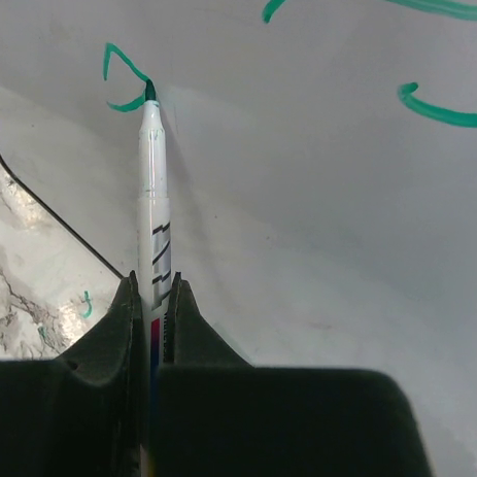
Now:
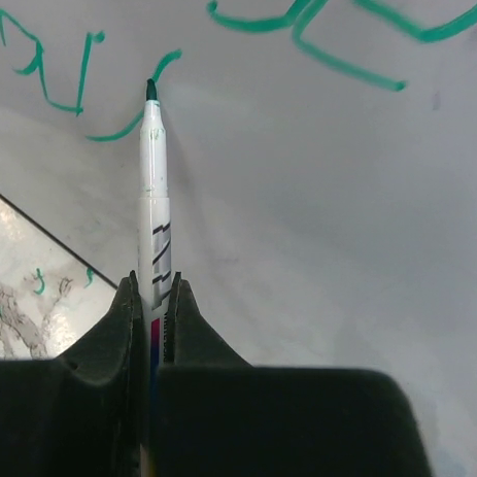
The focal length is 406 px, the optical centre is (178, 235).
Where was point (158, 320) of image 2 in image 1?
on the gripper
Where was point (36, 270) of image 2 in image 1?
[84, 293]
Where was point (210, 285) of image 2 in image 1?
[283, 341]
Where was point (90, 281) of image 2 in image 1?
hidden
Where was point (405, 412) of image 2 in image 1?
on the gripper
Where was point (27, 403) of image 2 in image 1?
on the gripper
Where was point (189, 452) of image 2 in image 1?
on the gripper
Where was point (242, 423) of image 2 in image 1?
on the gripper
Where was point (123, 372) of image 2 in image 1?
on the gripper
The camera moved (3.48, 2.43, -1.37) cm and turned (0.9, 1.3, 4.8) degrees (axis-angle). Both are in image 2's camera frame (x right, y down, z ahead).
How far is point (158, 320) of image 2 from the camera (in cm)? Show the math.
Match in image 1: it moves with the camera, so can't triangulate
Estimated depth ≈ 10.1 cm
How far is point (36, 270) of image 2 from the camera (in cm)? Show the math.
Match in image 1: (84, 293)
Lens distortion: small
Without the rotation = (84, 293) rotated by (-0.9, -1.3, -4.8) degrees = (80, 308)
Disparity in x = 80 − 36 = 44 px
Pixels from centre = 80 − 178 = -98 px
Depth = (focal length × move right − pixels from centre × move ahead) ÷ disparity = (406 × 3.48 − (-98) × (-1.37)) ÷ 44 = (1412.88 − 134.26) ÷ 44 = 1278.62 ÷ 44 = 29.1 cm
